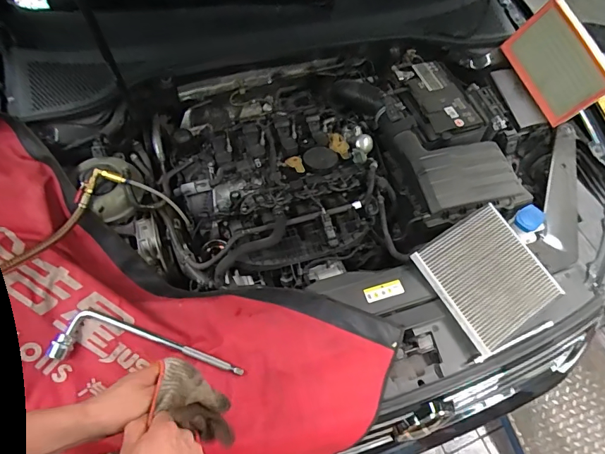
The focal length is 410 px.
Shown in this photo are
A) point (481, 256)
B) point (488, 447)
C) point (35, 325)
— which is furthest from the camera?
point (488, 447)

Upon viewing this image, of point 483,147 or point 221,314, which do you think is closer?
point 221,314

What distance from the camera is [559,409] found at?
58.80 inches

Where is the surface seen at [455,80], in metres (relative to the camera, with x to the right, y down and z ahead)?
(0.451, -0.430, 1.213)

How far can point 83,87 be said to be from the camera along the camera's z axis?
820 millimetres

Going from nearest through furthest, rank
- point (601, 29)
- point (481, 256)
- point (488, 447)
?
point (481, 256) < point (488, 447) < point (601, 29)

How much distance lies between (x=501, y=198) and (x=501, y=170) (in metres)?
0.073

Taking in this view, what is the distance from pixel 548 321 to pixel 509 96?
0.643 metres

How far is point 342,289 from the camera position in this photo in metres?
0.869

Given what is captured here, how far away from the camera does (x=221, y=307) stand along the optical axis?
82.0cm

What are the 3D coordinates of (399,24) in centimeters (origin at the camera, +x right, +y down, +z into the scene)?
(25.6, -53.6, 109.1)

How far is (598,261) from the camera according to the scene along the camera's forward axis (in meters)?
1.004

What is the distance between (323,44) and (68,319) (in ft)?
2.791

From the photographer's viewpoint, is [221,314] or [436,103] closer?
[221,314]

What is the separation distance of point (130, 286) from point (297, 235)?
373mm

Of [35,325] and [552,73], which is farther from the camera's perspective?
[552,73]

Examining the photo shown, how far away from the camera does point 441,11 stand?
114.1 centimetres

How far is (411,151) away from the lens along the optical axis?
1.009 metres

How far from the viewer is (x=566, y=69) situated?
110.5 cm

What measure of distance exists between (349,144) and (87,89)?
60.2 centimetres

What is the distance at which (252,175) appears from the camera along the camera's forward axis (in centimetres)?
96.4

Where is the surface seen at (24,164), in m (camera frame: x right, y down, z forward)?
(-0.524, -0.118, 0.778)

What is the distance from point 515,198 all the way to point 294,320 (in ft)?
2.042
